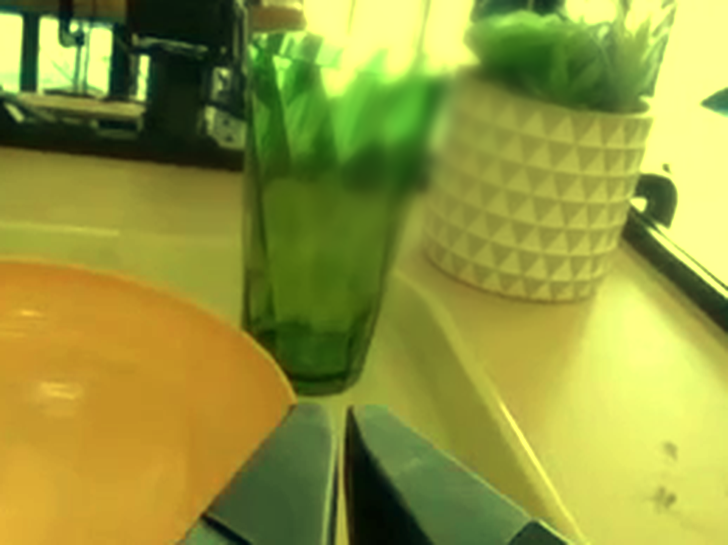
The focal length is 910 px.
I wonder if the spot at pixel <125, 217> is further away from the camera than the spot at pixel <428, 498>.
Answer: Yes.
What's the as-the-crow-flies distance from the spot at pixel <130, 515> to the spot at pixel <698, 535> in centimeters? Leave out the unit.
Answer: 24.6
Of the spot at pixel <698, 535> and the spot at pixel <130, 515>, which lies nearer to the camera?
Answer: spot at pixel <130, 515>
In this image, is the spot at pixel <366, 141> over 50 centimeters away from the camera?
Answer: No.
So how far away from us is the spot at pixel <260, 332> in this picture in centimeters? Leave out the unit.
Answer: 44.9
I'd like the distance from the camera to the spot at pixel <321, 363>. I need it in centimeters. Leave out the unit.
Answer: 44.5
